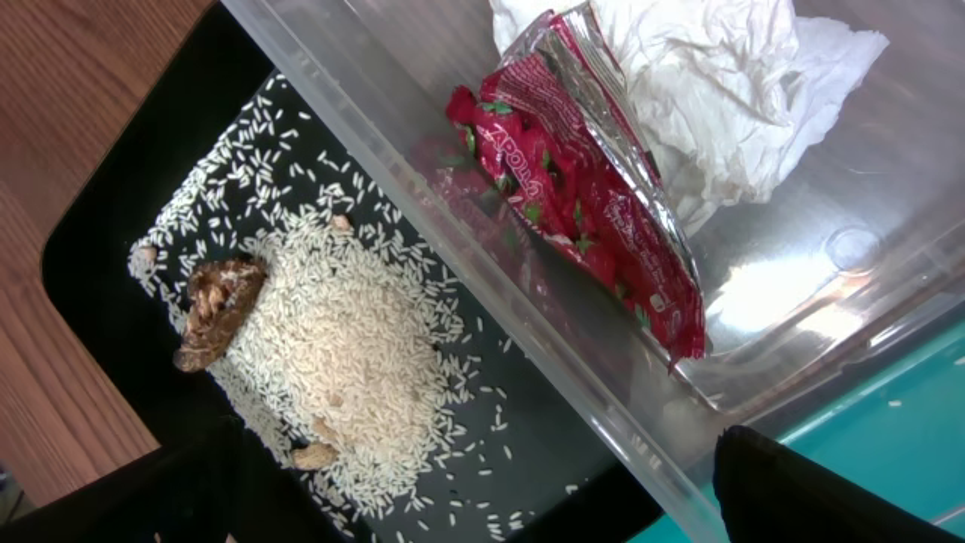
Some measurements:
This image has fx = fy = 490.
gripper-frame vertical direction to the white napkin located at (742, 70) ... up
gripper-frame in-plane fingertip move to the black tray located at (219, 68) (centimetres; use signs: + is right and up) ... -12, 6
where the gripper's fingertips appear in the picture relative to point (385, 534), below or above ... above
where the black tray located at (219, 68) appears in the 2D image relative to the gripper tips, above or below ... above
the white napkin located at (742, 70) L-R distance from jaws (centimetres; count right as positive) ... 9
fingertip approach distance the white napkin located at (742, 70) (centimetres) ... 10
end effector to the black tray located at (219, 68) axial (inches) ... 7
